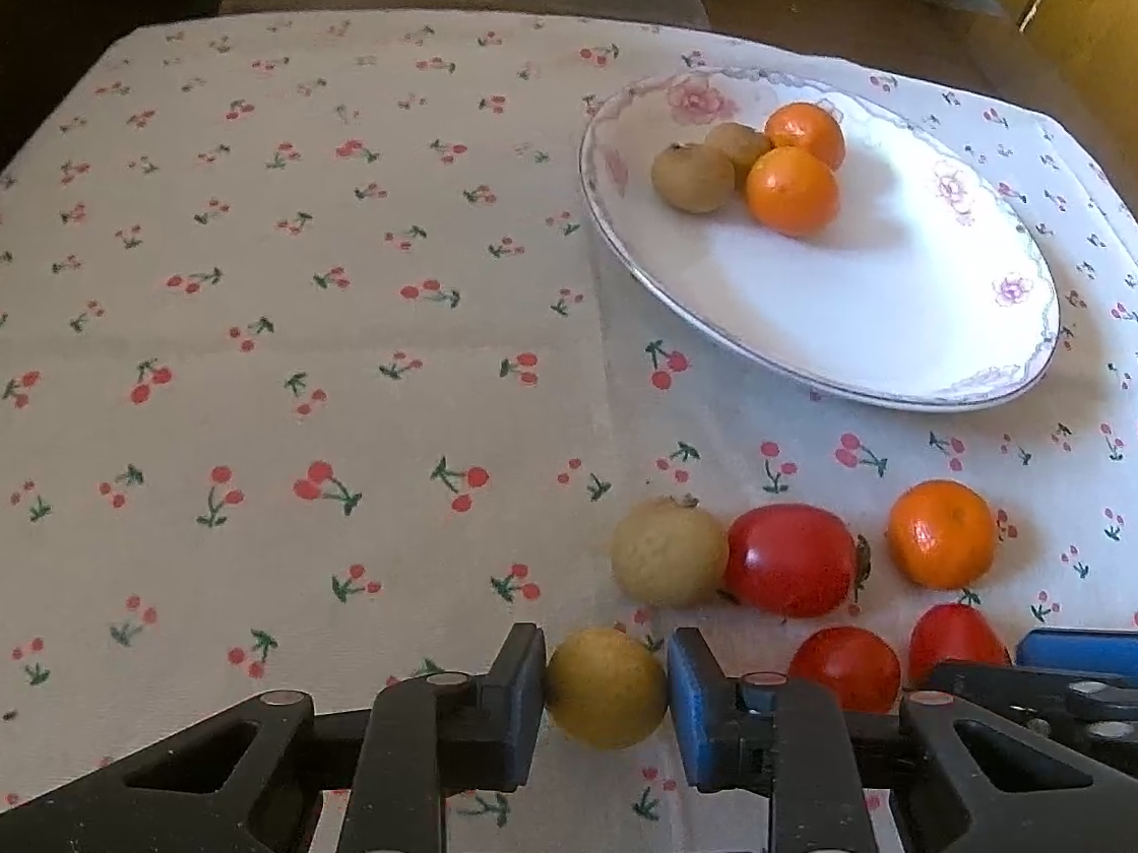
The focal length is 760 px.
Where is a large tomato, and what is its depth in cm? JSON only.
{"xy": [797, 561], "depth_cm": 18.5}
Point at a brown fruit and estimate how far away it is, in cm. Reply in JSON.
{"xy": [695, 180], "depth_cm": 25.6}
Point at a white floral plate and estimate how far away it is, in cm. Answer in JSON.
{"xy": [921, 304], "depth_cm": 27.2}
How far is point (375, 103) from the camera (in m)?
0.29
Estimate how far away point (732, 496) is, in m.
0.22
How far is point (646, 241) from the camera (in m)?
0.25
